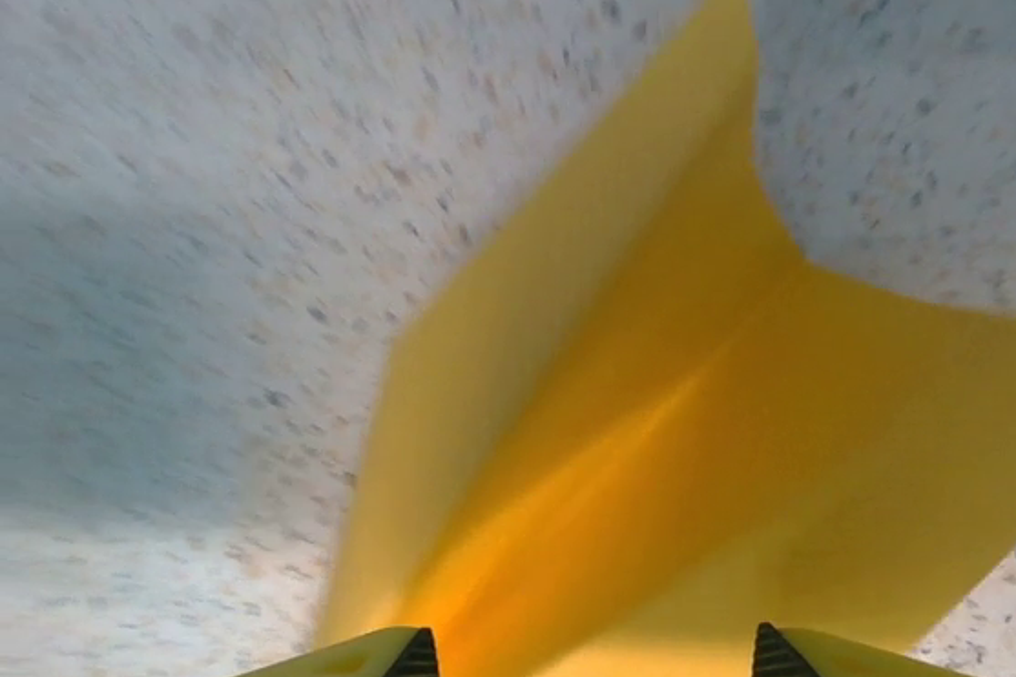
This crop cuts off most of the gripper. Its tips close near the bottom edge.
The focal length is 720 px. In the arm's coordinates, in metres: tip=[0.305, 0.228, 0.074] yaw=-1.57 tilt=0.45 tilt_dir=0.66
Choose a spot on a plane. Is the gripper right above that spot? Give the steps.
Plane: pixel (728, 446)
Where the gripper would land: (681, 522)
Offset right in the image ≈ 0.010 m
Offset up in the image ≈ 0.017 m
Image right, in the arm's axes = (cos(yaw), sin(yaw)) = (cos(-1.57), sin(-1.57)) = (0.001, -1.000)
Image up, in the arm's axes = (-sin(yaw), cos(yaw)) = (1.000, 0.001)
Move = offset right · image right + offset up · image up = 0.010 · (0.001, -1.000) + 0.017 · (1.000, 0.001) = (0.017, -0.010) m
Target = tip + move = (0.305, 0.228) + (0.017, -0.010) = (0.322, 0.218) m
Distance to move = √(0.017² + (-0.010)²) = 0.01972 m
Lined up (within 0.02 m)? 0.01972 < 0.02, so yes
